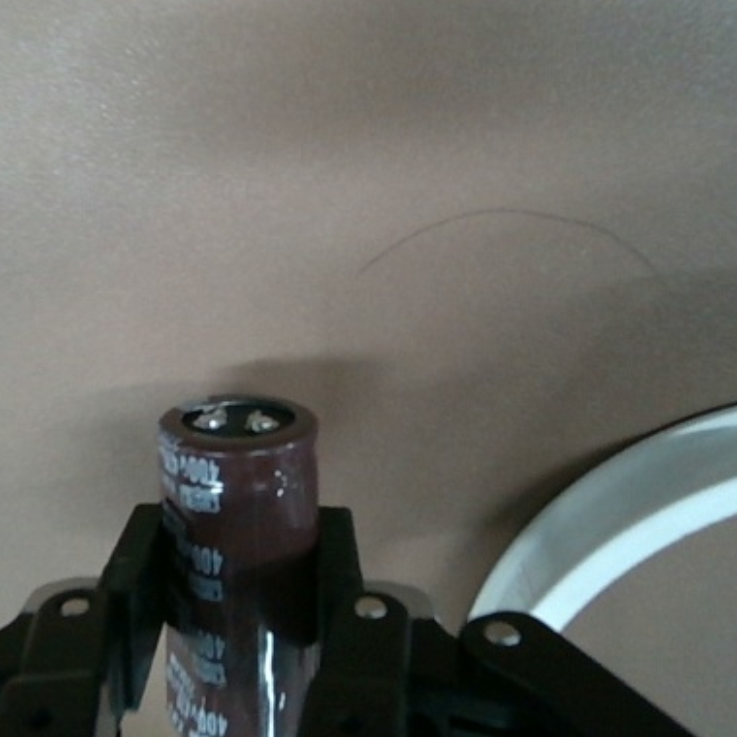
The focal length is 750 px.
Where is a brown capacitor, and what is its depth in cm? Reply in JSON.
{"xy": [235, 452], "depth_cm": 12.9}
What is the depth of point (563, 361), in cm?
16.3
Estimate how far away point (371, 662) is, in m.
0.100
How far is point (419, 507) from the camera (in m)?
0.174
